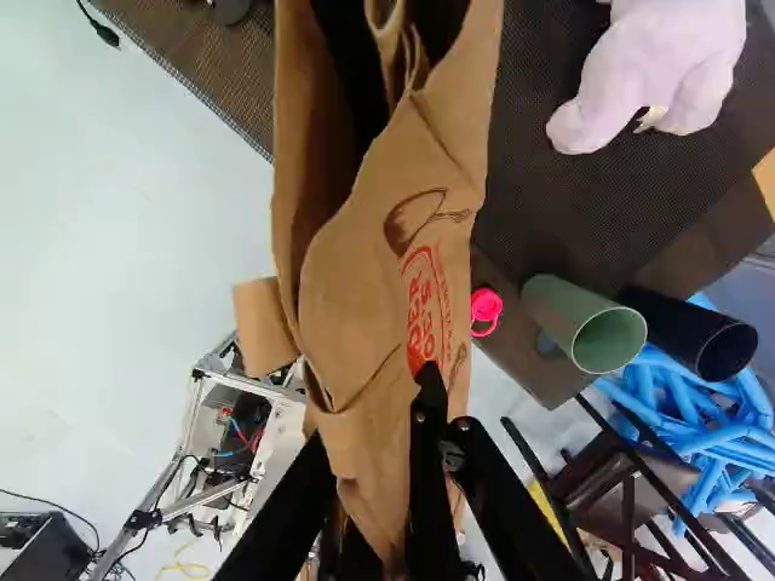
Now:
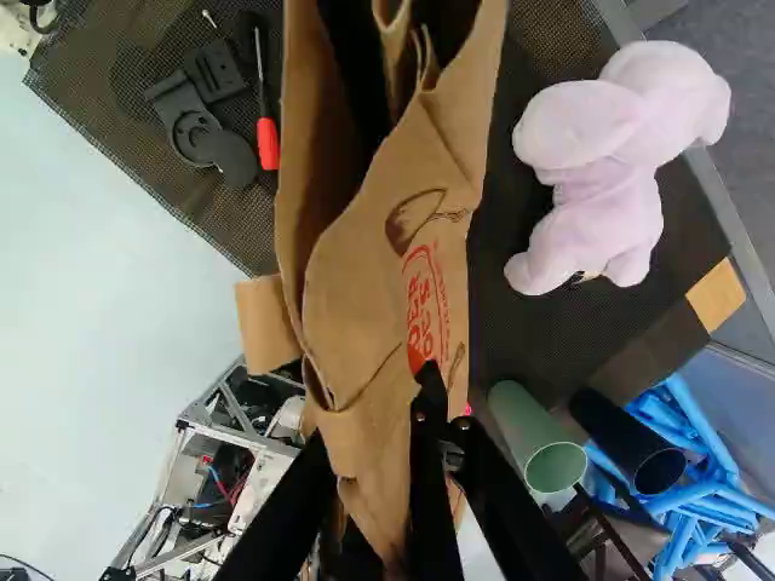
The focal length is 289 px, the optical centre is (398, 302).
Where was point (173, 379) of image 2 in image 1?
[188, 322]
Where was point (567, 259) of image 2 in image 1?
[630, 84]
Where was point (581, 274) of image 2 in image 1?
[645, 112]
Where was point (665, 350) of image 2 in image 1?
[724, 240]
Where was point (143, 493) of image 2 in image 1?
[168, 436]
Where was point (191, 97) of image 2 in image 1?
out of view
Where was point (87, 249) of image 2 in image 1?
[90, 186]
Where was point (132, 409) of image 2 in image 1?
[151, 354]
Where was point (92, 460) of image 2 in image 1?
[116, 405]
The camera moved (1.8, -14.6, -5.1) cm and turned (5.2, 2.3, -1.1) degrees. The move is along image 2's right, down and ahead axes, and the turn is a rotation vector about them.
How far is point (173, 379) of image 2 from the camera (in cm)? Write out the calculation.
In image 1: (188, 322)
Lens distortion: small
With the camera's turn undone = (188, 322) rotated by (-5.2, -2.3, 1.1) degrees = (167, 345)
Shift in y = 345 - 379 = -34 px
Pixels from centre = 345 - 302 = 43 px
Depth = (focal length · move down - pixels from centre · move ahead) / shift = (289 · (-14.6) - 43 · (-5.1)) / (-34) = (-4219.4 - (-219.3)) / (-34) = -4000.1 / (-34) = 117.6 cm
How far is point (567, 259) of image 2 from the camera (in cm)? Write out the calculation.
In image 1: (630, 84)
Lens distortion: too large to triangulate
Depth ≈ 38.6 cm
